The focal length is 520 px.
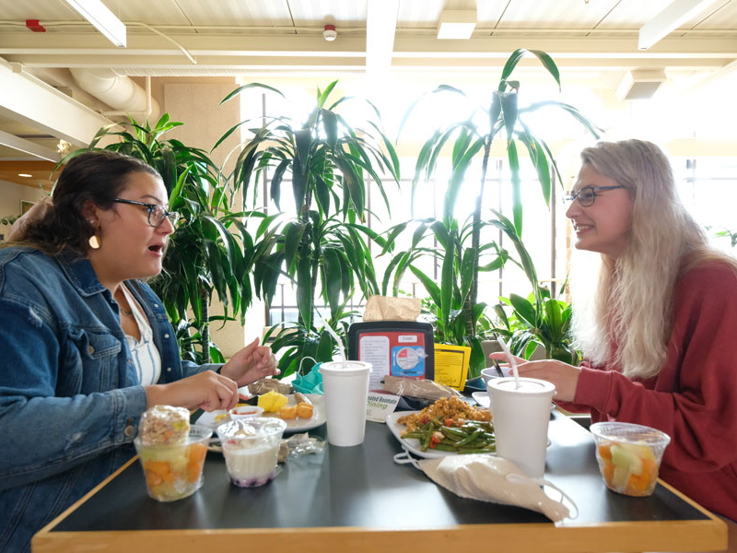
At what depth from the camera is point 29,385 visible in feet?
3.51

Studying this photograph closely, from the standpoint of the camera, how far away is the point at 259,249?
2364 millimetres

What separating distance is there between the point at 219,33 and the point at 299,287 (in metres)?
3.48

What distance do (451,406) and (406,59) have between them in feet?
14.8

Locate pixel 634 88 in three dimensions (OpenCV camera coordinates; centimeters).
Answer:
(273, -193, 524)

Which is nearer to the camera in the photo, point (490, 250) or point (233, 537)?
point (233, 537)

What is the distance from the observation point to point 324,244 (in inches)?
94.8

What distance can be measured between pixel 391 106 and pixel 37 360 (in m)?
5.14

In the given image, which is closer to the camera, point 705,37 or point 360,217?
point 360,217

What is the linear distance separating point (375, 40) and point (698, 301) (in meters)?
3.18

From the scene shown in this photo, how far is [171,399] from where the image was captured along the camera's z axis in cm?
114

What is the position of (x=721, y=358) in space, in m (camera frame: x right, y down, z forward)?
(0.78, 0.18, 1.12)

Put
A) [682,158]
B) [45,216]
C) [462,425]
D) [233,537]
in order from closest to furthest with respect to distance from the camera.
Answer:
[233,537]
[462,425]
[45,216]
[682,158]

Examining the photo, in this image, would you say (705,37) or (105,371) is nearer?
(105,371)

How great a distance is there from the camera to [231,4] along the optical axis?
13.9 feet

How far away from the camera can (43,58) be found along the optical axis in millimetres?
4757

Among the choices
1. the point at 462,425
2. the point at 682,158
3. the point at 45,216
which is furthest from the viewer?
the point at 682,158

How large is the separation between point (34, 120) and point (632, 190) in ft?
17.8

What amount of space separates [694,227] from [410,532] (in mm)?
1234

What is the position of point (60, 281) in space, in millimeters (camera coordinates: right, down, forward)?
(-755, 12, 1290)

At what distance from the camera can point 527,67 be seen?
5161 mm

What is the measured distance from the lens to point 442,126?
2.22 m

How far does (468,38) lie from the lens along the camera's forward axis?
4594 mm
